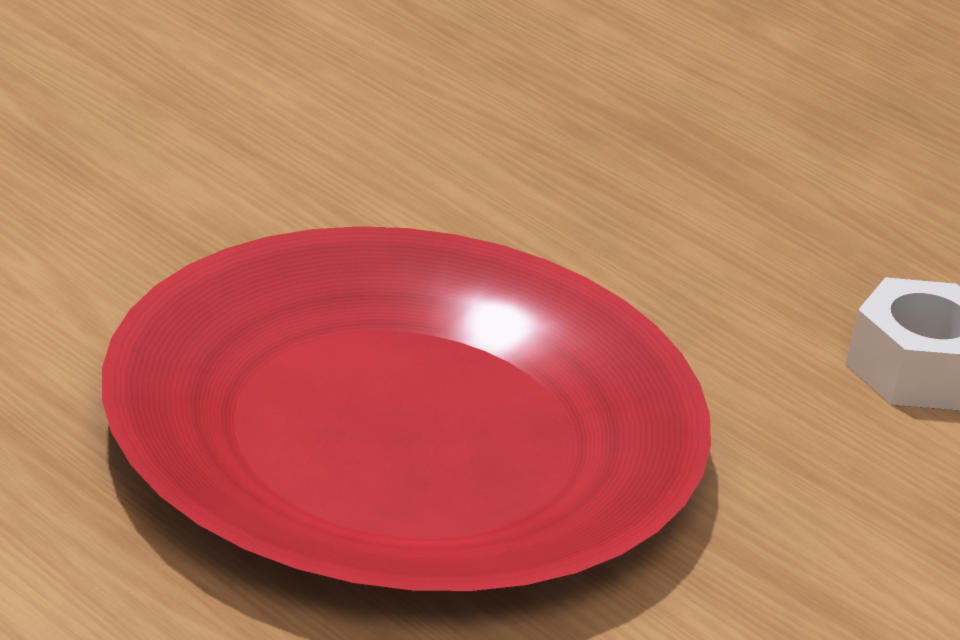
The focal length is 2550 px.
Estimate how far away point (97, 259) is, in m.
0.78
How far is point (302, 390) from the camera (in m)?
0.72
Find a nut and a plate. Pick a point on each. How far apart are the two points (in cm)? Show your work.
Nut: pixel (910, 343), depth ≈ 75.2 cm
Plate: pixel (406, 408), depth ≈ 72.4 cm
Gap in the image plane ≈ 14.9 cm
Depth gap = 75.2 - 72.4 = 2.8 cm
Total distance = sqrt(gap in the image plane^2 + depth gap^2) = sqrt(14.9^2 + 2.8^2) = 15.2 cm
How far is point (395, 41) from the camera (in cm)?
91.3
